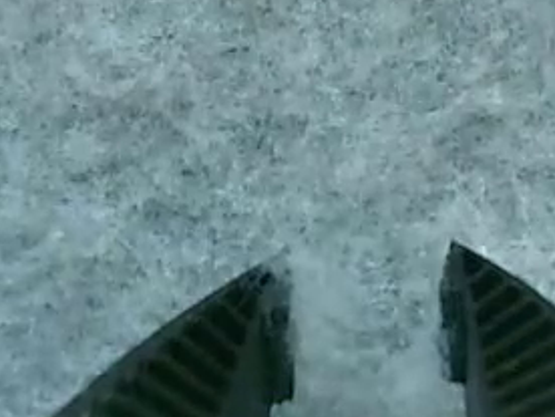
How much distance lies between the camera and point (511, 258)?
0.416 ft

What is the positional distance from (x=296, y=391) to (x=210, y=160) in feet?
0.115

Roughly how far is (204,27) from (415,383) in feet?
0.195

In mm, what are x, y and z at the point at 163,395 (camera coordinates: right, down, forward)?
(-12, 20, 101)

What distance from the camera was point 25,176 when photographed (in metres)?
0.136

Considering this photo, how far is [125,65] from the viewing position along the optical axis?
0.135 m

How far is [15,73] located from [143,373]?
0.056m

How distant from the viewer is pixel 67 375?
5.28 inches

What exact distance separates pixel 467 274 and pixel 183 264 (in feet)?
0.133

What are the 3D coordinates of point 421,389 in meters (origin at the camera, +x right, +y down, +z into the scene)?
(0.020, 0.025, 0.128)

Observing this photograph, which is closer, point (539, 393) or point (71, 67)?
point (539, 393)

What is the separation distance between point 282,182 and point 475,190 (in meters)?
0.028

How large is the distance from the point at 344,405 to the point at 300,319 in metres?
0.013

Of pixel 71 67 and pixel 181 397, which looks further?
pixel 71 67

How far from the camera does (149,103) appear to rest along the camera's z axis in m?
0.134

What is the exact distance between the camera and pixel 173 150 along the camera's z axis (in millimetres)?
133

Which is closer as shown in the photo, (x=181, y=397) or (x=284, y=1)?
(x=181, y=397)

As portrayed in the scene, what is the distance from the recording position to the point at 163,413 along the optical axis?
0.325 feet

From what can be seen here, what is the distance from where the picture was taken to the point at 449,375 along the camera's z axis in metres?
0.125

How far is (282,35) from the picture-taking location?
13.2 centimetres

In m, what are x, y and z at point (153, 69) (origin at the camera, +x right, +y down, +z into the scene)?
(-0.018, -0.020, 0.134)
